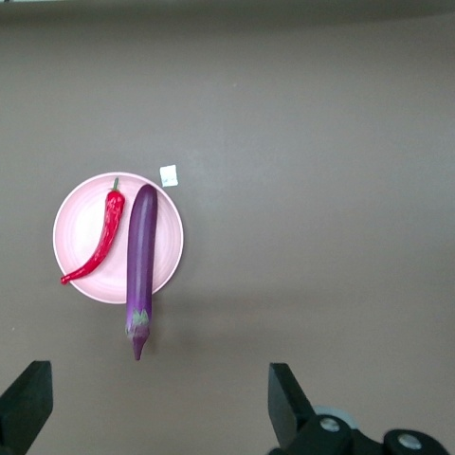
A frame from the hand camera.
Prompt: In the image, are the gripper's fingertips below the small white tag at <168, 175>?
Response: Yes

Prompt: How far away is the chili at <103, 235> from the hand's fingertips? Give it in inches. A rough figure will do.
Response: 16in

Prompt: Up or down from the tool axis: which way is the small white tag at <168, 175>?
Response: Up

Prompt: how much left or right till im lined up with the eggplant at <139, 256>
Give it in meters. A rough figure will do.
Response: Left: 0.06m

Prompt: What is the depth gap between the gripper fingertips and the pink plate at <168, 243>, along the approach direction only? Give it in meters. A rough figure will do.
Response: 0.41m

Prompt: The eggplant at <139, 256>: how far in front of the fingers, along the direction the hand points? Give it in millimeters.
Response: 369mm

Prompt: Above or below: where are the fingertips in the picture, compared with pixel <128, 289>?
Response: Below

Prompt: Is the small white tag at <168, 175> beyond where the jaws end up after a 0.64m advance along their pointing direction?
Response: No

